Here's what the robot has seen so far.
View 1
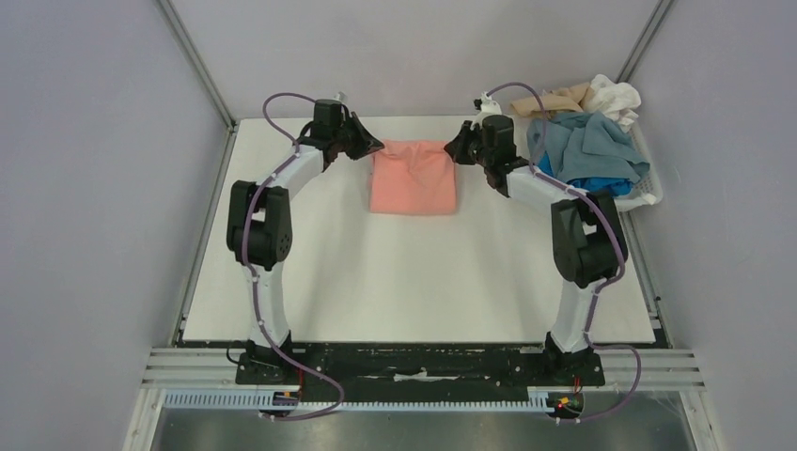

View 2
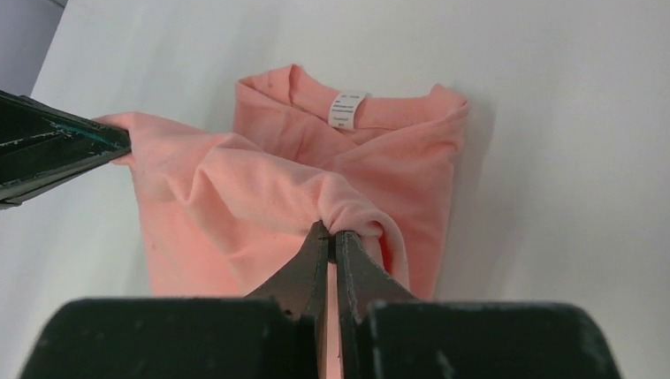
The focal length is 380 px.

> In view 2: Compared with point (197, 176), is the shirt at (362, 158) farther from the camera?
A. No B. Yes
B. Yes
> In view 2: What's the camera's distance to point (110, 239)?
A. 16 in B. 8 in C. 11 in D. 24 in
A. 16 in
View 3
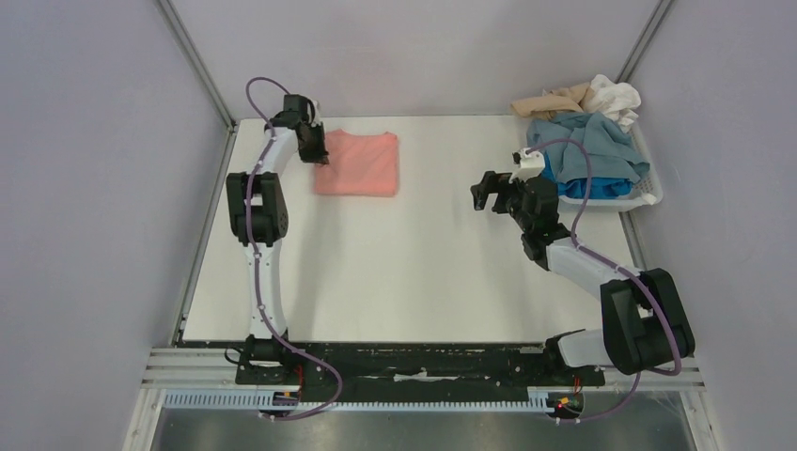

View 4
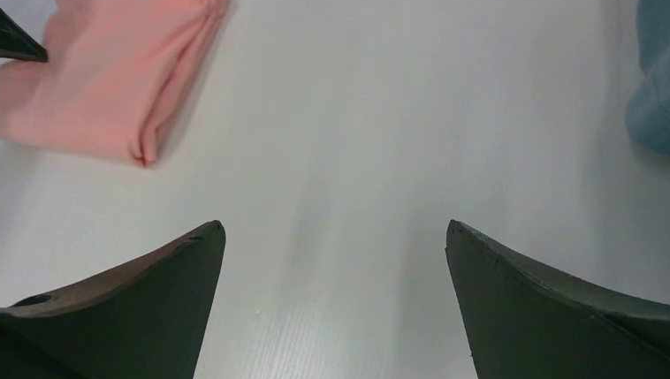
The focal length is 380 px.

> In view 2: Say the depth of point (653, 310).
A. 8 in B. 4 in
A. 8 in
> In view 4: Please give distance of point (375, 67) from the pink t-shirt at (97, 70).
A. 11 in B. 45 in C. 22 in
A. 11 in
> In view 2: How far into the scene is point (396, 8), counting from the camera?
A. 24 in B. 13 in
B. 13 in
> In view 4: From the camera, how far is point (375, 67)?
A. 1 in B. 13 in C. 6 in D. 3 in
B. 13 in
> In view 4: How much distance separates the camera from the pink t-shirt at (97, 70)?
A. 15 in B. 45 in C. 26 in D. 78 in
A. 15 in
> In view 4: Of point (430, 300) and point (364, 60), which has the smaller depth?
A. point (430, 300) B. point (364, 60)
A. point (430, 300)
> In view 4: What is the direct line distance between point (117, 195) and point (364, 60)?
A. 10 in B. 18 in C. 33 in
A. 10 in
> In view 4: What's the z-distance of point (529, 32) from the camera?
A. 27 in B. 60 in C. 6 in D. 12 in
D. 12 in
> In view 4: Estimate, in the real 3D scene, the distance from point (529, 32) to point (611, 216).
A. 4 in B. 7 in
B. 7 in
